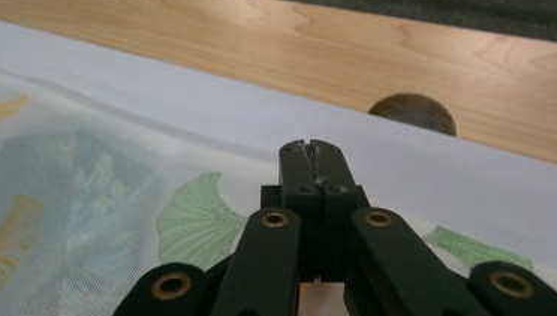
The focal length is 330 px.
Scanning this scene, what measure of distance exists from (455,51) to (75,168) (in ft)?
0.72

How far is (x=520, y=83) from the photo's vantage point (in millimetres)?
168

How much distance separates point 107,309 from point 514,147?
19.5cm

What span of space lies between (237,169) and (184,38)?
12.7 cm

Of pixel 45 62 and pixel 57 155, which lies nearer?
pixel 57 155

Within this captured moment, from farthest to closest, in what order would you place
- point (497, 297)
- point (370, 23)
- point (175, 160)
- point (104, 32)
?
point (104, 32), point (370, 23), point (175, 160), point (497, 297)

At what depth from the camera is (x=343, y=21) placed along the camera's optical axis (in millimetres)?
213

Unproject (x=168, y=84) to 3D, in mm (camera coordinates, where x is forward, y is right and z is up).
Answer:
(192, -64, 43)

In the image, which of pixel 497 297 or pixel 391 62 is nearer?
pixel 497 297

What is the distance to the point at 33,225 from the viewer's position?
0.512 ft

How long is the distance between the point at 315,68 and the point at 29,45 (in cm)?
20.7

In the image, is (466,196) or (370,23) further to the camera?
(370,23)

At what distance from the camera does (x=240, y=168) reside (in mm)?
154

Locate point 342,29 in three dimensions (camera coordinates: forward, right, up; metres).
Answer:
(0.209, 0.041, 0.083)

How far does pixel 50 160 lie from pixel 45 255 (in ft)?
0.17

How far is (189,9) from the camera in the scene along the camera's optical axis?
245mm

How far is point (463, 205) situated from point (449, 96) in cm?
6.8

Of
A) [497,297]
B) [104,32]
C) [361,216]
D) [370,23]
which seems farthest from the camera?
[104,32]

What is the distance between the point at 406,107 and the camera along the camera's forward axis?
0.589 ft

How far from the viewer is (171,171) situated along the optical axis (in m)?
0.16

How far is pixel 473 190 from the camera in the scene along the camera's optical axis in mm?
133

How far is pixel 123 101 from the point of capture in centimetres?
18.9

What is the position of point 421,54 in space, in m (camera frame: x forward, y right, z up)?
(0.188, 0.084, 0.061)
